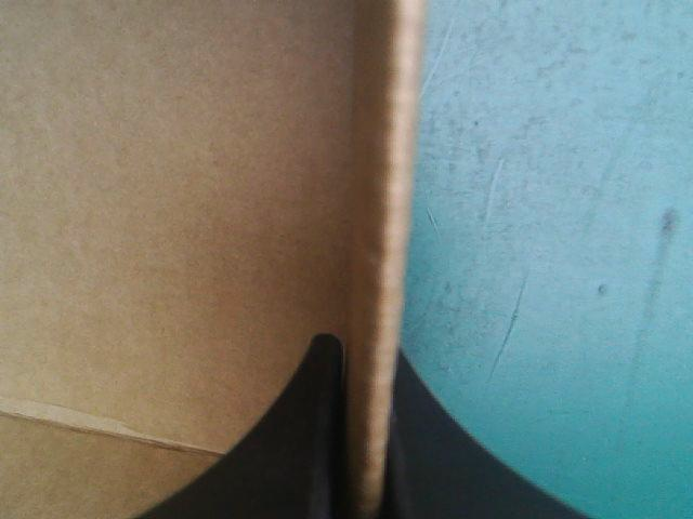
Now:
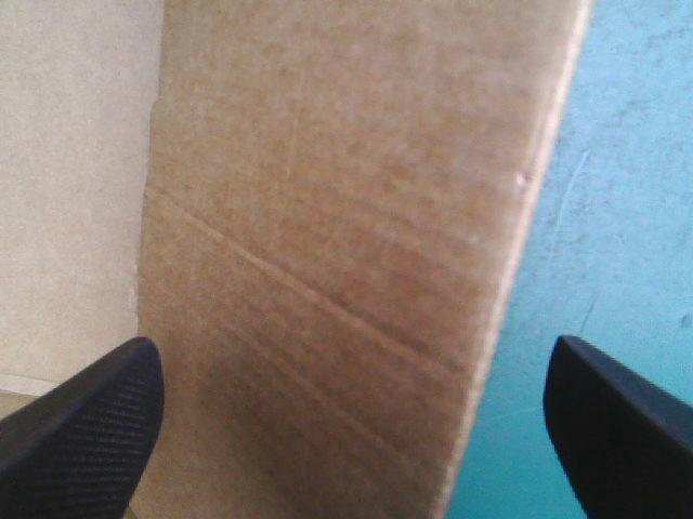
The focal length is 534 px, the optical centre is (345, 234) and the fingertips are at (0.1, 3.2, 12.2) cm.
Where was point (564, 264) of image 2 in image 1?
[497, 249]
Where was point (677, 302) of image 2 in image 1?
[593, 274]
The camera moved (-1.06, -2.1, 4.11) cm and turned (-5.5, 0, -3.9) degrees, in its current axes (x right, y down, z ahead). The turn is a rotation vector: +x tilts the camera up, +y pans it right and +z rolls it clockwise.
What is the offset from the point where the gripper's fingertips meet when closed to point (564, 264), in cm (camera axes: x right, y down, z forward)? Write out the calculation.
Match in image 1: (497, 249)
Lens distortion: small
Without the rotation = (497, 249) rotated by (5.5, 0, 3.9) degrees = (498, 208)
Disparity in x = 498 - 564 = -66 px
Pixels from centre = 498 - 345 = 153 px
Depth = (focal length × move right - pixels from centre × move ahead) / disparity = (534 × (-1.06) - 153 × 4.11) / (-66) = (-566.04 - 628.83) / (-66) = -1194.87 / (-66) = 18.1 cm
Right of the camera = (x - centre x) × depth / focal length = (564 - 345) × 18.1 / 534 = 7.4 cm
Down from the camera = (y - centre y) × depth / focal length = (264 - 234) × 18.1 / 534 = 1.0 cm
Offset = (right, down, depth) - fingertips = (7.4, 1.0, 18.1) - (0.1, 3.2, 12.2) = (7.3, -2.2, 5.9) cm
Would the fingertips close on that exact spot? no
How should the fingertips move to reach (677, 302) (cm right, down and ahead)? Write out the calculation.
Match in image 1: (593, 274)
Lens distortion: small
Without the rotation = (593, 274) rotated by (5.5, 0, 3.9) degrees = (590, 239)
Disparity in x = 590 - 677 = -87 px
Pixels from centre = 590 - 345 = 245 px
Depth = (focal length × move right - pixels from centre × move ahead) / disparity = (534 × (-1.06) - 245 × 4.11) / (-87) = (-566.04 - 1006.95) / (-87) = -1572.99 / (-87) = 18.1 cm
Right of the camera = (x - centre x) × depth / focal length = (677 - 345) × 18.1 / 534 = 11.3 cm
Down from the camera = (y - centre y) × depth / focal length = (302 - 234) × 18.1 / 534 = 2.3 cm
Offset = (right, down, depth) - fingertips = (11.3, 2.3, 18.1) - (0.1, 3.2, 12.2) = (11.2, -0.9, 5.9) cm
Would the fingertips close on that exact spot? no
